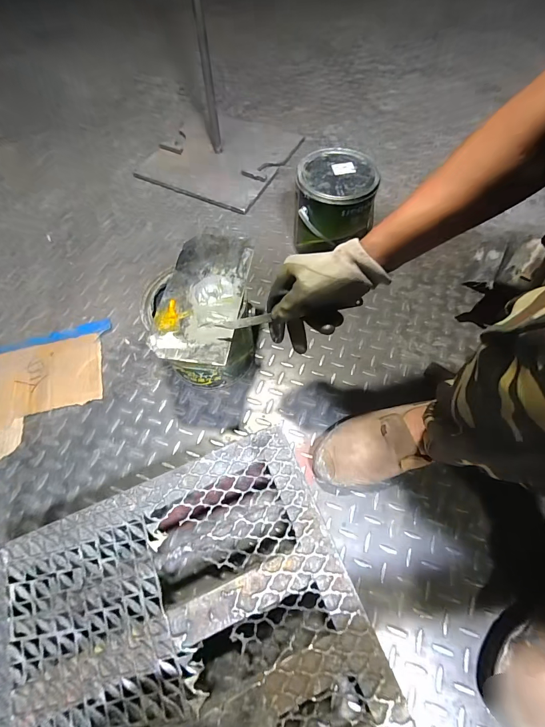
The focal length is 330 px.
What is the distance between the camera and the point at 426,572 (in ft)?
1.54

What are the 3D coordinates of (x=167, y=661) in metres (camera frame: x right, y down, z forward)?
(-0.113, 0.318, 0.353)

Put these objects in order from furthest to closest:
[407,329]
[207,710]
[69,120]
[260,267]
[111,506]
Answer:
[69,120] → [260,267] → [407,329] → [111,506] → [207,710]

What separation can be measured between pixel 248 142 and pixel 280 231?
32.8 cm

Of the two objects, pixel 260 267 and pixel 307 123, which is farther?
pixel 307 123

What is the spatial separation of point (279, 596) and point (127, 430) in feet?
1.16

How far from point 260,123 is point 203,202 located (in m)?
0.37

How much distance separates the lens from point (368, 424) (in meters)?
0.52

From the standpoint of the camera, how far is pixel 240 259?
531mm

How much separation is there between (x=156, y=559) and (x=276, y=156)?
965 mm

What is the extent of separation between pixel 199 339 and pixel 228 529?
248mm

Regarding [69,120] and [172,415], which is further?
[69,120]

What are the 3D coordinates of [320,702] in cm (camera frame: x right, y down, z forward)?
(4.9, 34.8, 34.0)

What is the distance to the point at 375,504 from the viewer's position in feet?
1.66

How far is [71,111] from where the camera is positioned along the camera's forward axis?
3.283ft

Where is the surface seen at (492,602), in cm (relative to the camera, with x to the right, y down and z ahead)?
(30.4, 33.0, 45.7)

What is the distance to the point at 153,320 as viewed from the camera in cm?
47.6

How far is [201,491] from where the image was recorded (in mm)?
430

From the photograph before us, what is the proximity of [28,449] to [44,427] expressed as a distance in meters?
0.04

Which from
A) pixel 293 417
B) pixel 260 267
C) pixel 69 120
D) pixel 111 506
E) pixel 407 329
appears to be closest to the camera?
pixel 111 506

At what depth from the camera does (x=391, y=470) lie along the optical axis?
0.49 meters

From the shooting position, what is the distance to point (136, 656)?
354 mm

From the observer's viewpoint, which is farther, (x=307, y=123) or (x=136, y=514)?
(x=307, y=123)
